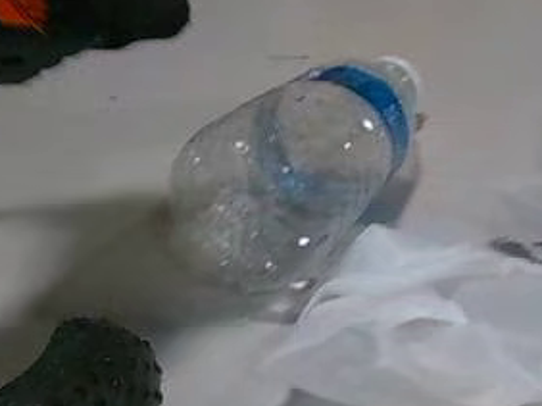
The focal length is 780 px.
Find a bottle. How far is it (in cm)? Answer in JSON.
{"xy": [285, 181], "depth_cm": 23.7}
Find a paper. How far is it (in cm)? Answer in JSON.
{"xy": [523, 316], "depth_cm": 20.4}
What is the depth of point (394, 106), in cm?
26.4
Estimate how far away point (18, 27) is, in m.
0.158
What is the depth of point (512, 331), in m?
0.201
